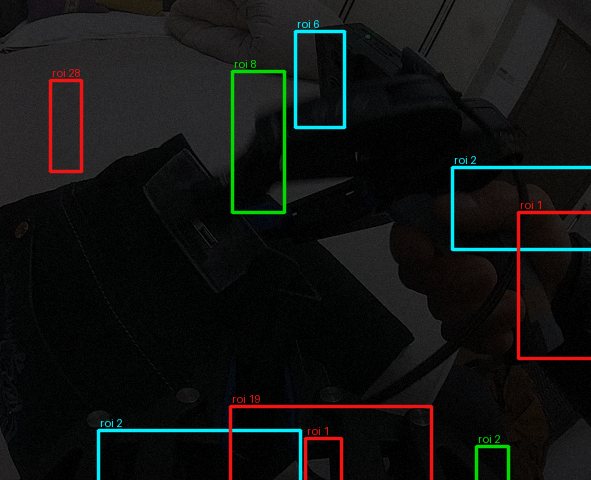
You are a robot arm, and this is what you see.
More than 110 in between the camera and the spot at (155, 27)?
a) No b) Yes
a)
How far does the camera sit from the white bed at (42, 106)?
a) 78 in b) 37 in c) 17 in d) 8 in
c)
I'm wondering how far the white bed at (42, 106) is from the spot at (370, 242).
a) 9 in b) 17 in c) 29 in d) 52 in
c)
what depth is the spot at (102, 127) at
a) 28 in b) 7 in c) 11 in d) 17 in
d)
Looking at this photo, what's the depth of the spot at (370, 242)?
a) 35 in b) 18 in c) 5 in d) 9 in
b)
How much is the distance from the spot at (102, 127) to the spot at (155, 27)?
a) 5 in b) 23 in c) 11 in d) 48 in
d)
